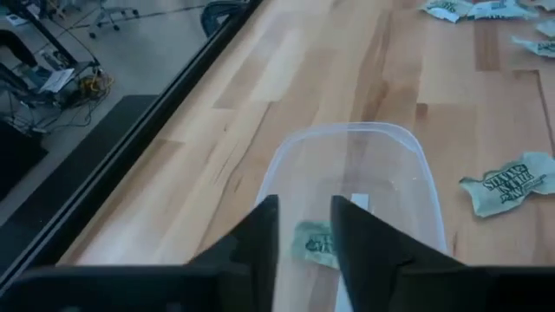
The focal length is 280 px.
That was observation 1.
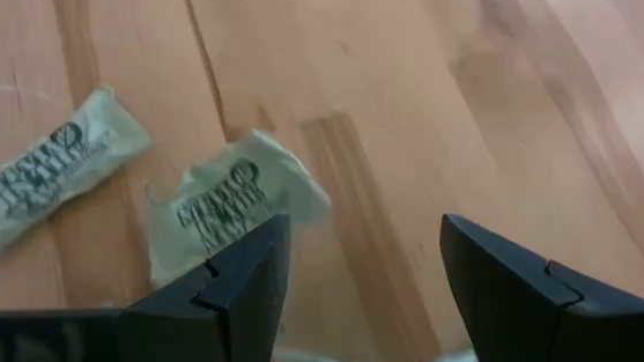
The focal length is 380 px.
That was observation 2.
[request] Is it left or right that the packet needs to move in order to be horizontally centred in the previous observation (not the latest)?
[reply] left
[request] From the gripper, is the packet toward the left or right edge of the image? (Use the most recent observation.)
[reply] left
